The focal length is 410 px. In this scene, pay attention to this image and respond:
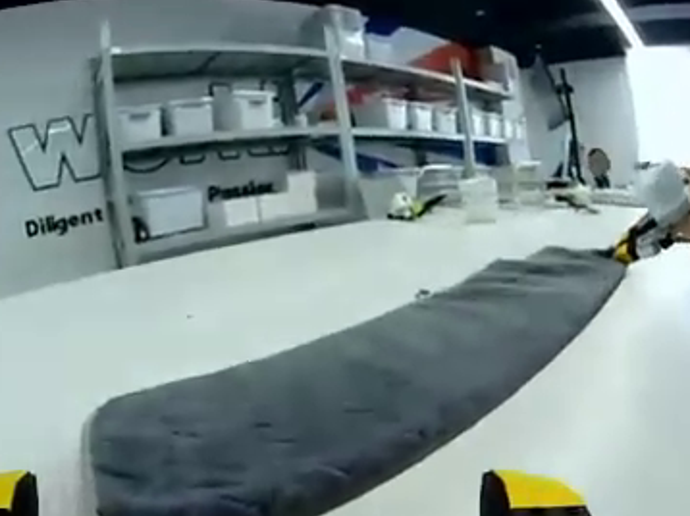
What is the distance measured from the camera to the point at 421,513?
15.8 cm

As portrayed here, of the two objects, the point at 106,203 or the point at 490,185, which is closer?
the point at 490,185

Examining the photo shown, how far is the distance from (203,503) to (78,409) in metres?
0.184

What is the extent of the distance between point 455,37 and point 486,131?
1.505m

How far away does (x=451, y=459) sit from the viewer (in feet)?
0.640

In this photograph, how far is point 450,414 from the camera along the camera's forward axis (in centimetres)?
23.0

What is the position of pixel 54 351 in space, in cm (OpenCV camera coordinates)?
(-33.5, 10.5, 38.0)

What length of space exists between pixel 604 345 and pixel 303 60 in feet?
9.322

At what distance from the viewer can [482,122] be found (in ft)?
13.018

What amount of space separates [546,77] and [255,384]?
2213 millimetres

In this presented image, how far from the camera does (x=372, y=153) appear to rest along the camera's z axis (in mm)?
3778

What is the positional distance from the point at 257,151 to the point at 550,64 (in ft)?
17.405

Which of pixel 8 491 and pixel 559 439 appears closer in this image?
pixel 8 491

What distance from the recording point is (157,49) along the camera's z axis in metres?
1.894

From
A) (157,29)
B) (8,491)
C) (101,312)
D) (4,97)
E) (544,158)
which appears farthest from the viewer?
(544,158)

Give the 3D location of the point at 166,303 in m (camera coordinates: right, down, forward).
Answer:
(-0.259, 0.064, 0.556)

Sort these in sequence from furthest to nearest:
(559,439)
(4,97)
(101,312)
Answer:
(4,97) → (101,312) → (559,439)

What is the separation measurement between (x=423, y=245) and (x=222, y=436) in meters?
0.685

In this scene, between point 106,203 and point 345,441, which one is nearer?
point 345,441

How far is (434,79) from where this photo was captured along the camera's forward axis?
350.3cm

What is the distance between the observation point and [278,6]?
3.064 metres

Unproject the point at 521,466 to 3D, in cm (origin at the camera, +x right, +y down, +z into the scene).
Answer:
(9.9, 10.4, 18.1)

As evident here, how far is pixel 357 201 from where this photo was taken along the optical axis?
105.00 inches
